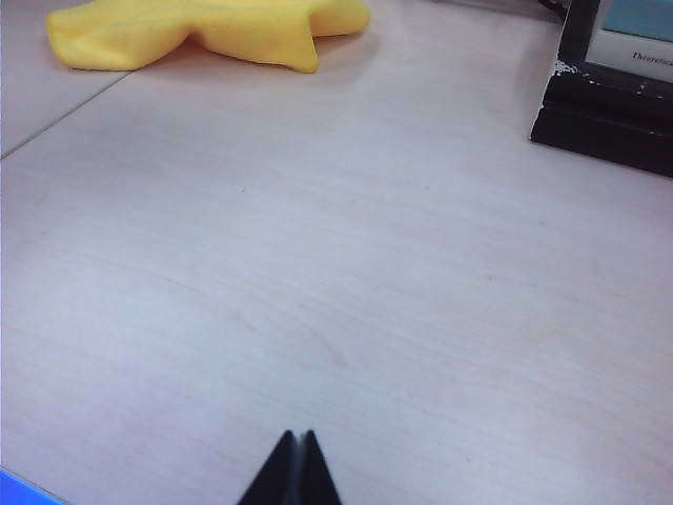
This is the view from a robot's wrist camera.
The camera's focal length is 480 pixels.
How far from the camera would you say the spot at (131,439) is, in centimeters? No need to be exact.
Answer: 20 centimeters
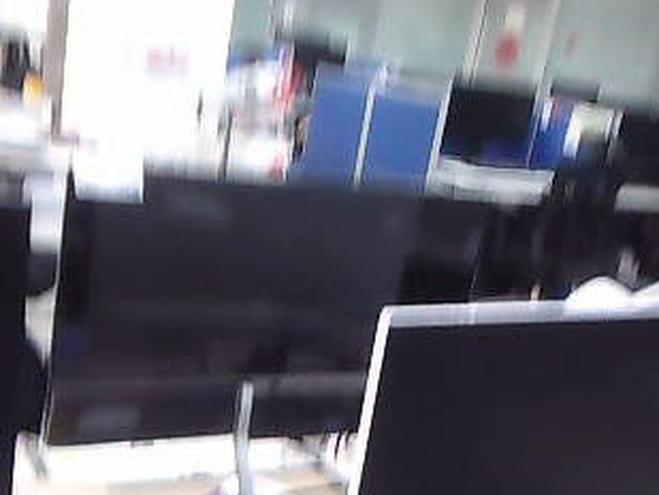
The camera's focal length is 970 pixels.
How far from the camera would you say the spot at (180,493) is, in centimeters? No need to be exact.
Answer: 115 centimeters
